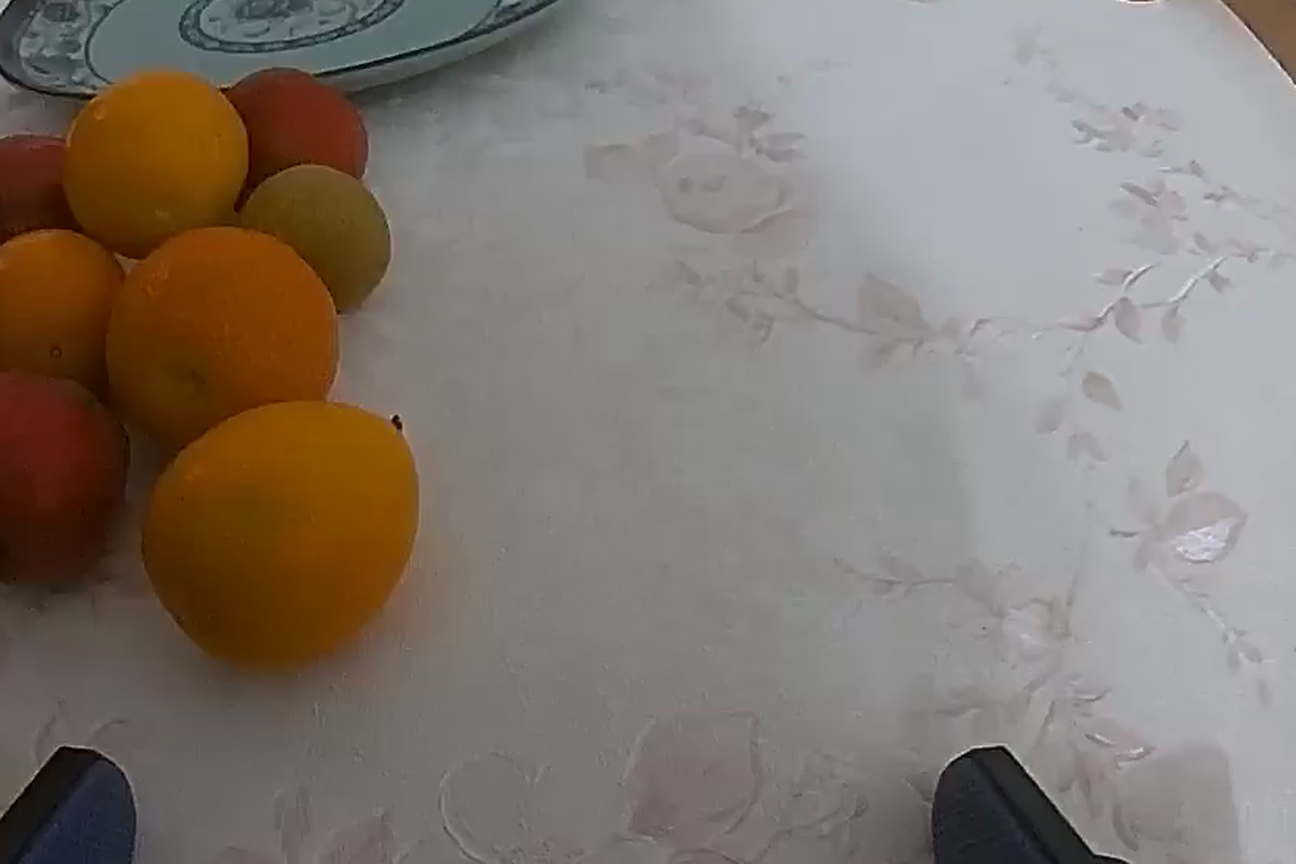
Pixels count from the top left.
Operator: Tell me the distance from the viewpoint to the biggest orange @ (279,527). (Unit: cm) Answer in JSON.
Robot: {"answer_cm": 11.0}
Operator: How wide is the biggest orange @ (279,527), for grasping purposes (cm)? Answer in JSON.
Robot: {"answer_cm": 3.6}
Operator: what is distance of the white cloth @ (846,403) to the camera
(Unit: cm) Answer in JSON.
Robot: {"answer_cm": 15.5}
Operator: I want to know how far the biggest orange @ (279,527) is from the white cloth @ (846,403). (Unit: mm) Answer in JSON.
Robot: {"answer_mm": 95}
